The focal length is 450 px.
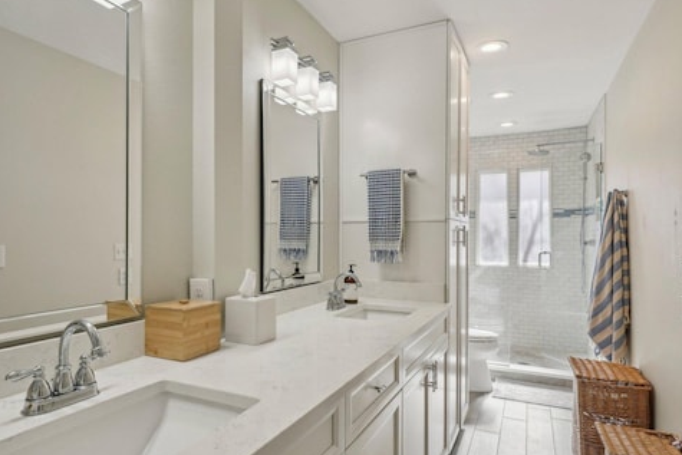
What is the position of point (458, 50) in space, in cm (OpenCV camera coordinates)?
(74, -114, 297)

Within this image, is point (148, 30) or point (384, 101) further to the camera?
point (384, 101)

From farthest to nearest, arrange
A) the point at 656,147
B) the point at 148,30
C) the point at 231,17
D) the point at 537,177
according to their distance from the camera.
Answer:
the point at 537,177, the point at 656,147, the point at 231,17, the point at 148,30

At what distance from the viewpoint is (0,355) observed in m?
0.96

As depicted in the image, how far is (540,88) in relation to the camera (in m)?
3.97

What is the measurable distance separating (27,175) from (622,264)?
133 inches

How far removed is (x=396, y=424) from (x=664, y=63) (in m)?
2.17

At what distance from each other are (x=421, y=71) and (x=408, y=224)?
94 centimetres

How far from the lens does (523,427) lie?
3383 mm

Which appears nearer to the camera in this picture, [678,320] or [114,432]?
[114,432]

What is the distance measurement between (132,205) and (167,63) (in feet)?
1.75

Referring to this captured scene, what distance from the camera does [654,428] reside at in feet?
8.23

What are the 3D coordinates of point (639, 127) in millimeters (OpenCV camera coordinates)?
(1782, -606, 2902)

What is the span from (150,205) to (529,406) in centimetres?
353

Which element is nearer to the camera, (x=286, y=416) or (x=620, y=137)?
(x=286, y=416)

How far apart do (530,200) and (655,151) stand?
2983 mm

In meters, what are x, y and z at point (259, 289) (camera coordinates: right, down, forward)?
(-0.39, 0.29, 2.08)

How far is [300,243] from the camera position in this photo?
94.2 inches

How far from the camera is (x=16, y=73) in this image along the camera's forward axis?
1024 millimetres

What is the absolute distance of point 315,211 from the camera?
8.50 ft

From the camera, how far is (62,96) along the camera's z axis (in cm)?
114

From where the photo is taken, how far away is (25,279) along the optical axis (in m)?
1.04

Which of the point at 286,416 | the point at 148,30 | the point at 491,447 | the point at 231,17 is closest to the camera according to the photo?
the point at 286,416
